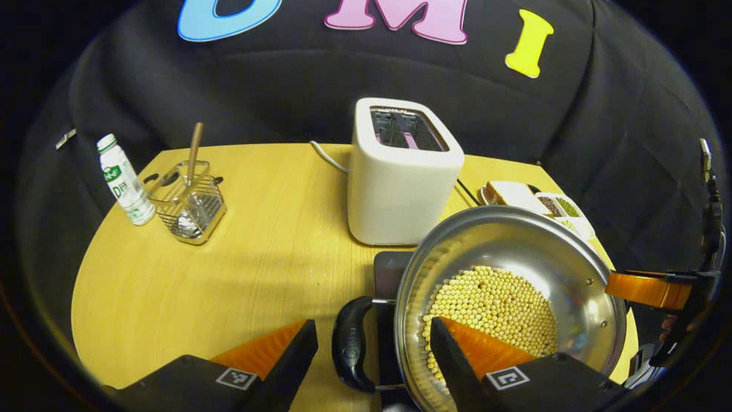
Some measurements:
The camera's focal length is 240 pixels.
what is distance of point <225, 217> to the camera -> About 35.4 cm.
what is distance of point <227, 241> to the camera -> About 31.6 cm.
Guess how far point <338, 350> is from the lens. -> About 11.5 cm.
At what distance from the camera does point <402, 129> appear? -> About 30.2 cm.
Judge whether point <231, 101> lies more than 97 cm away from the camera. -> Nope.
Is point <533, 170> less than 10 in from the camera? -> Nope.
